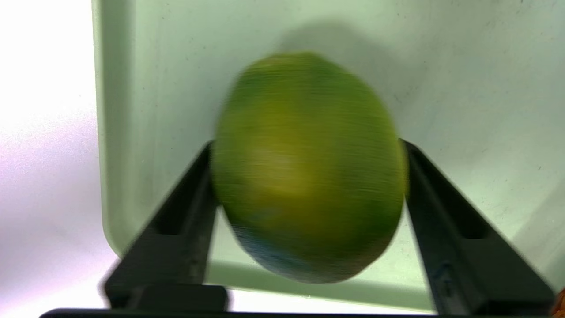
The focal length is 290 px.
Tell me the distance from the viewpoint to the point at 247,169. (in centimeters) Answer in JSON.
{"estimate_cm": 8.0}
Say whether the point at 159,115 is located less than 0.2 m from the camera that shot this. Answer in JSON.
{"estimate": true}
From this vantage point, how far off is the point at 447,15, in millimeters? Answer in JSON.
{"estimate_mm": 114}
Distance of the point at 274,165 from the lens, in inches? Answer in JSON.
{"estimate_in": 3.0}
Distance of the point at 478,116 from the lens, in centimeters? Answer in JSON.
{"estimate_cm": 13.6}
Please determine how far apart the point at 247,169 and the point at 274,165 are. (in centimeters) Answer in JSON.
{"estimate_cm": 0.8}
